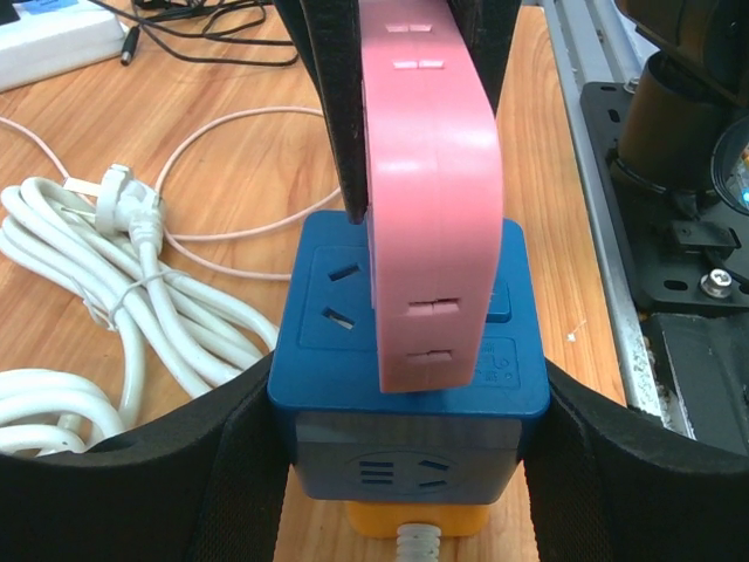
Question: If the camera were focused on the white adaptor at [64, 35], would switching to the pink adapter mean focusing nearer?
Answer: yes

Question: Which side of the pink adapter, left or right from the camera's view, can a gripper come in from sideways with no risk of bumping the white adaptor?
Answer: right

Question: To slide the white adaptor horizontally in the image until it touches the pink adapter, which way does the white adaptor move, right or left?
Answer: right

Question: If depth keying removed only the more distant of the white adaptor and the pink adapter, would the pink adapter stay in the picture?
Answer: yes

